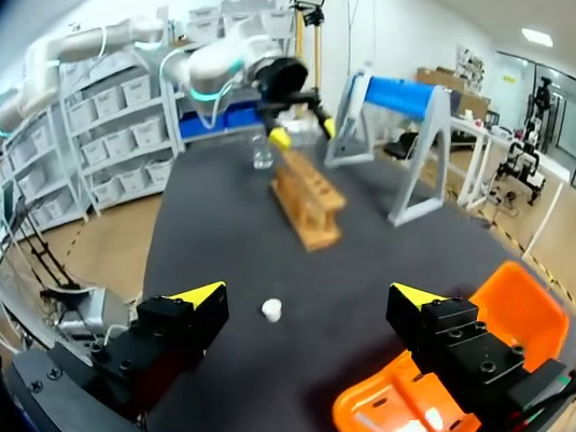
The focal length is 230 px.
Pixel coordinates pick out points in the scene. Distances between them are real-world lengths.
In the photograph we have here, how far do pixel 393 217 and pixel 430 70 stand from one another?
3.265m

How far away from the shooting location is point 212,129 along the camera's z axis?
1818 mm

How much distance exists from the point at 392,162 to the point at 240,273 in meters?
0.555

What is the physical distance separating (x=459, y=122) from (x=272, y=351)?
200.9cm

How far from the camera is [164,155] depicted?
210.2cm

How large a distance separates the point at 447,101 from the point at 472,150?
12.450 feet

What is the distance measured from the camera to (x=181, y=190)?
0.591 meters

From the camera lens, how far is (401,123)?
2.928 metres

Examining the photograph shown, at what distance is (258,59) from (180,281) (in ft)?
1.425

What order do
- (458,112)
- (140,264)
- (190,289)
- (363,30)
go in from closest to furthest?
(190,289) → (140,264) → (458,112) → (363,30)

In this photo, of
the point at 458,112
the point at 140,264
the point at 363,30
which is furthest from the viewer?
the point at 363,30

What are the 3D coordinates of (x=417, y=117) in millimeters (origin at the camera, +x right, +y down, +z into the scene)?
(230, -177, 334)

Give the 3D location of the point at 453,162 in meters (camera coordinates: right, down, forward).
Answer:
(2.200, -0.708, 2.384)

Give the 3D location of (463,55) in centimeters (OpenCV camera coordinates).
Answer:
(316.7, -297.1, 242.6)

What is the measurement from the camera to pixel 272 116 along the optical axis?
361mm

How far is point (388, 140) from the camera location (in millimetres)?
2813

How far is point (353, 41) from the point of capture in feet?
6.929

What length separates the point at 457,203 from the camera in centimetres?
169.1

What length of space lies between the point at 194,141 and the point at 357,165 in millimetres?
2057

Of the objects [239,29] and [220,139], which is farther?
[220,139]

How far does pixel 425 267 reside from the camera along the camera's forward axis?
319 mm

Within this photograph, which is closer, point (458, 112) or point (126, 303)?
point (126, 303)

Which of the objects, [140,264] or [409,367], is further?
[140,264]
